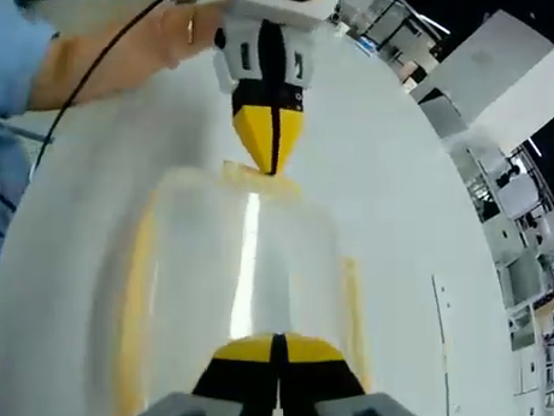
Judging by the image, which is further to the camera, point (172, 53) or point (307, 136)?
point (307, 136)

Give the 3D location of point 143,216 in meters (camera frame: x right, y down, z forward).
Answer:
(-0.115, 0.006, 0.198)

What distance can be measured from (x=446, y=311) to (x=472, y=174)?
9.454ft

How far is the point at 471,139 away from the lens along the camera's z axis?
83.50 inches

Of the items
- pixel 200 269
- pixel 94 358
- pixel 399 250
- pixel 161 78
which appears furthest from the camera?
pixel 399 250

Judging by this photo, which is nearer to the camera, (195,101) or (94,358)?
(94,358)

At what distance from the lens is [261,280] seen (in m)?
0.22

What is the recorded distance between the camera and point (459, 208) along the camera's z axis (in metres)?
0.68

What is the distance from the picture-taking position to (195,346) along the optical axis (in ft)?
0.54

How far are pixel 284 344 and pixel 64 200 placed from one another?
0.21m

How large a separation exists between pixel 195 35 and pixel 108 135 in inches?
5.36

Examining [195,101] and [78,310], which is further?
[195,101]

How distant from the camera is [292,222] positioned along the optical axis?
0.912 ft

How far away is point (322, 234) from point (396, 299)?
5.68 inches

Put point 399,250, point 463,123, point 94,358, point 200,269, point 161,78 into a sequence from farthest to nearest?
point 463,123, point 399,250, point 161,78, point 200,269, point 94,358

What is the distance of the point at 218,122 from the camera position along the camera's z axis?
0.998 ft

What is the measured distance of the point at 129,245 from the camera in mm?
180

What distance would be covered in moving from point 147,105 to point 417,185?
565 millimetres

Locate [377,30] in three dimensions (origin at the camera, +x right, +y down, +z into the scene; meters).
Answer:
(2.445, -4.417, 4.780)

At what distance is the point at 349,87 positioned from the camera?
2.134ft

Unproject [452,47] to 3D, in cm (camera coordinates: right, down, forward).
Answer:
(233.4, -221.3, 228.7)

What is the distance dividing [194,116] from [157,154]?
82 mm

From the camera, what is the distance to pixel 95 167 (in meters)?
0.19
